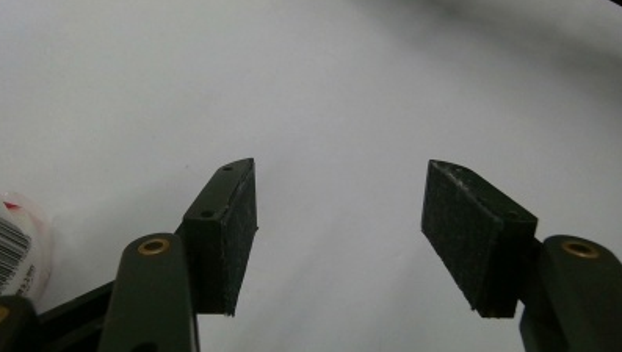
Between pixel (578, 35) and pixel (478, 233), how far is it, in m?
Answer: 0.378
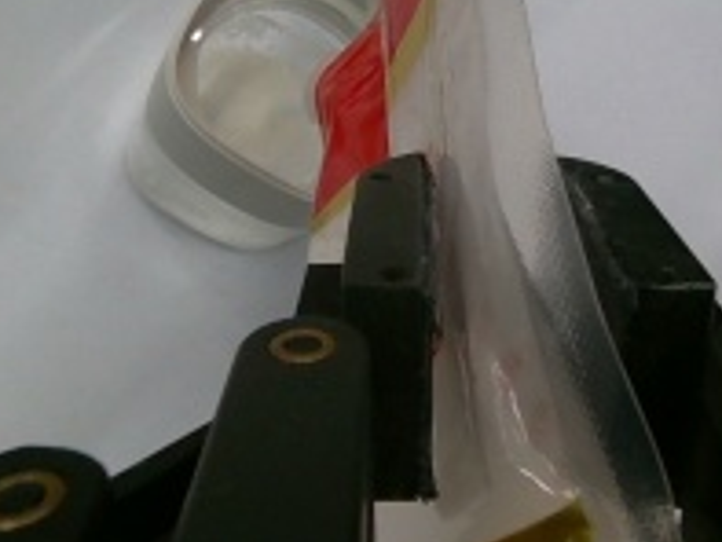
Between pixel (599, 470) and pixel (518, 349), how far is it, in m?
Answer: 0.015
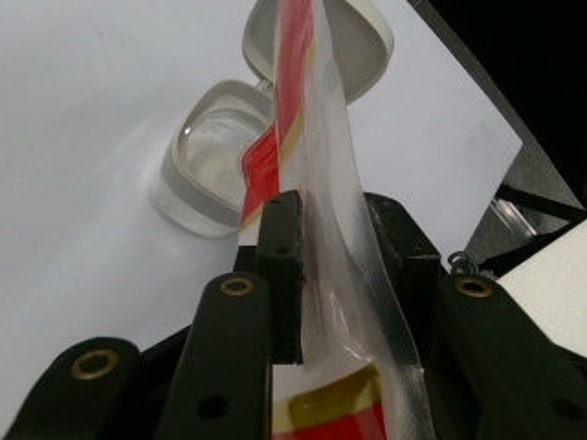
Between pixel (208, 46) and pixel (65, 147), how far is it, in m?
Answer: 0.146
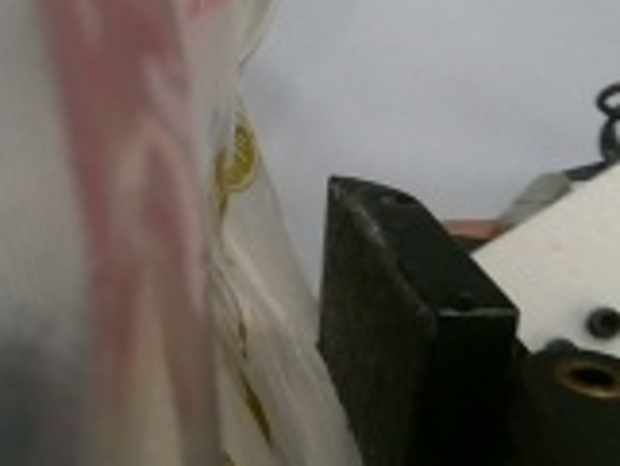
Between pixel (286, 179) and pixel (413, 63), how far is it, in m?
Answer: 0.080
